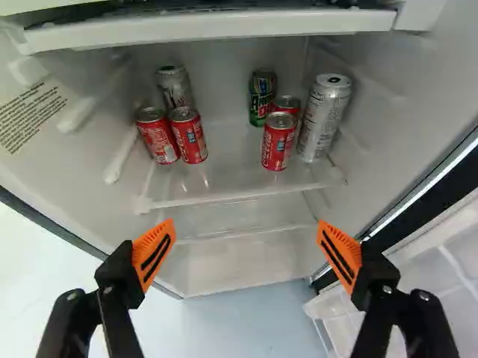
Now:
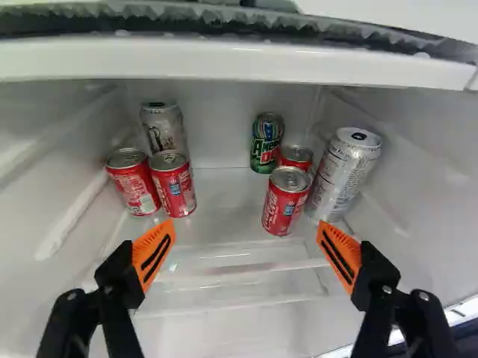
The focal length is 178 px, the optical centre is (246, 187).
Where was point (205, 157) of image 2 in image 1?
[211, 116]
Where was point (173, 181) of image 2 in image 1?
[189, 130]
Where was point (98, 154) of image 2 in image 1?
[129, 112]
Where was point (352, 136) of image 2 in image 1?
[329, 80]
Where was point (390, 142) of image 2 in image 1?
[359, 82]
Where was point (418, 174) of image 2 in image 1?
[376, 104]
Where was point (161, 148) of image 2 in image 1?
[175, 106]
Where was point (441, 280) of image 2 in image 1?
[389, 181]
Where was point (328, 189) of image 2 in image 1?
[312, 128]
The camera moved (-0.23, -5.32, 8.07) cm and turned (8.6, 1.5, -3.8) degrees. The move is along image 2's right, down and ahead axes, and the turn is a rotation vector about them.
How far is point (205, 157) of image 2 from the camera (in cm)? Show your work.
Match in image 1: (211, 116)
Lens distortion: small
Corrected for the turn = (211, 116) rotated by (-8.6, -1.5, 3.8) degrees = (212, 143)
Parallax in y = 143 - 157 = -14 px
Pixels from centre = 143 - 187 = -44 px
Depth = (focal length × move down - pixels from centre × move ahead) / parallax = (178 × (-5.32) - (-44) × 8.07) / (-14) = (-946.96 - (-355.08)) / (-14) = -591.88 / (-14) = 42.3 cm
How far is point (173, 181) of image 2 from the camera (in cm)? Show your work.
Match in image 1: (189, 130)
Lens distortion: small
Corrected for the turn = (189, 130) rotated by (-8.6, -1.5, 3.8) degrees = (189, 154)
Parallax in y = 154 - 181 = -27 px
Pixels from centre = 154 - 187 = -33 px
Depth = (focal length × move down - pixels from centre × move ahead) / parallax = (178 × (-5.32) - (-33) × 8.07) / (-27) = (-946.96 - (-266.31)) / (-27) = -680.65 / (-27) = 25.2 cm
